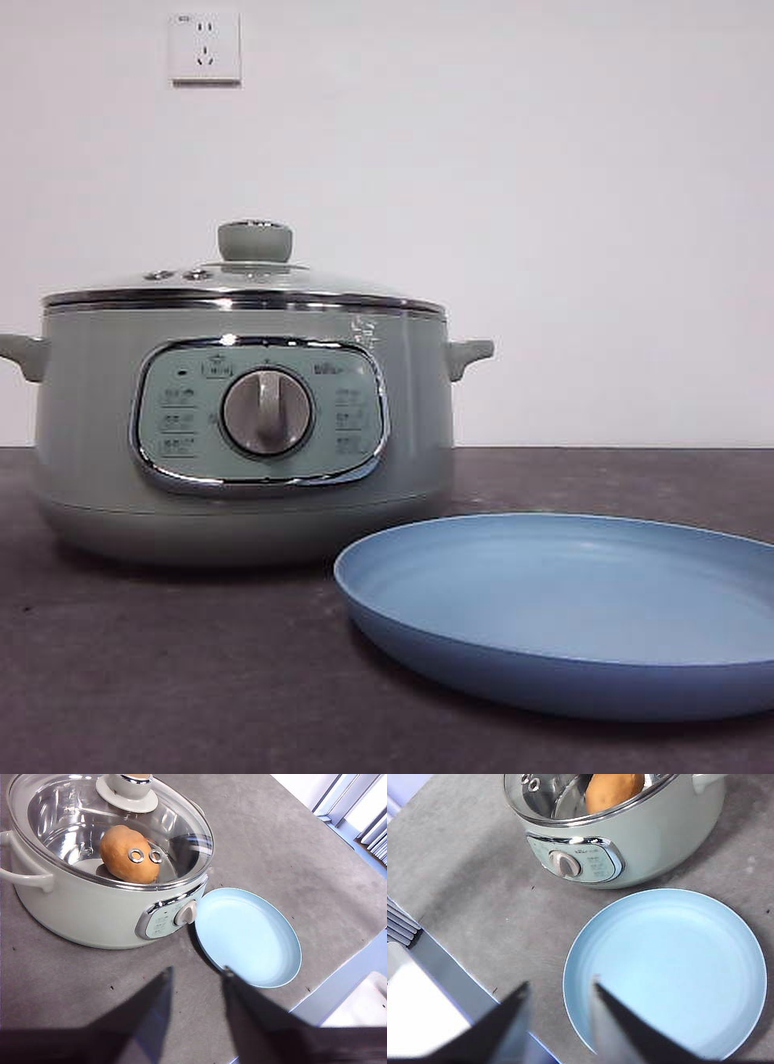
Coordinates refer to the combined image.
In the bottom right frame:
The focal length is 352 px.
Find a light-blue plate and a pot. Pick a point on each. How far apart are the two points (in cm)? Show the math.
Light-blue plate: pixel (664, 970), depth ≈ 37.6 cm
Pot: pixel (633, 829), depth ≈ 34.8 cm
Gap in the image plane ≈ 14.8 cm
Depth gap = 37.6 − 34.8 = 2.8 cm
Distance = √(gap in the image plane² + depth gap²) = √(14.8² + 2.8²) = 15.1 cm
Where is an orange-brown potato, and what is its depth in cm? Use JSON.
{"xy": [615, 782], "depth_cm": 40.2}
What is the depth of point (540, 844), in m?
0.397
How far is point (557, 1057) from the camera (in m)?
0.385
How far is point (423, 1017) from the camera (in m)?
0.495
